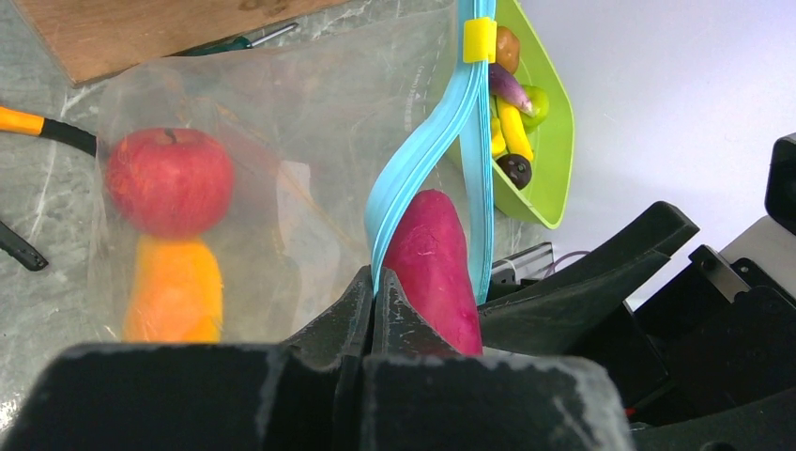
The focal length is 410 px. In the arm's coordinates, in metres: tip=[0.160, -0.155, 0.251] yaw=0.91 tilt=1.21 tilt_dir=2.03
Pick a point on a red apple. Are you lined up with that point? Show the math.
Red apple: pixel (170, 171)
Going straight down, the gripper lands at: (380, 275)
Gap right in the image ≈ -0.017 m
Gap up in the image ≈ 0.064 m
Image right, in the arm's axes = (cos(yaw), sin(yaw)) = (cos(0.91), sin(0.91)) = (0.614, 0.790)
Image up, in the arm's axes = (-sin(yaw), cos(yaw)) = (-0.790, 0.614)
Move = gap right × image right + gap up × image up = -0.017 × (0.614, 0.790) + 0.064 × (-0.790, 0.614) = (-0.061, 0.026) m
Goal = tip + move = (0.160, -0.155) + (-0.061, 0.026) = (0.099, -0.129) m
Distance to move = √((-0.061)² + 0.026²) = 0.066 m
Lined up (within 0.02 m)? 0.066 ≥ 0.02, so no
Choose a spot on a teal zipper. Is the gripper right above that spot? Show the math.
Teal zipper: pixel (460, 115)
Going straight down, the gripper lands at: (380, 275)
Gap right in the image ≈ -0.002 m
Gap up in the image ≈ 0.052 m
Image right, in the arm's axes = (cos(yaw), sin(yaw)) = (cos(0.91), sin(0.91)) = (0.614, 0.790)
Image up, in the arm's axes = (-sin(yaw), cos(yaw)) = (-0.790, 0.614)
Move = gap right × image right + gap up × image up = -0.002 × (0.614, 0.790) + 0.052 × (-0.790, 0.614) = (-0.042, 0.030) m
Goal = tip + move = (0.160, -0.155) + (-0.042, 0.030) = (0.118, -0.125) m
Distance to move = √((-0.042)² + 0.030²) = 0.052 m
Lined up (within 0.02 m)? 0.052 ≥ 0.02, so no
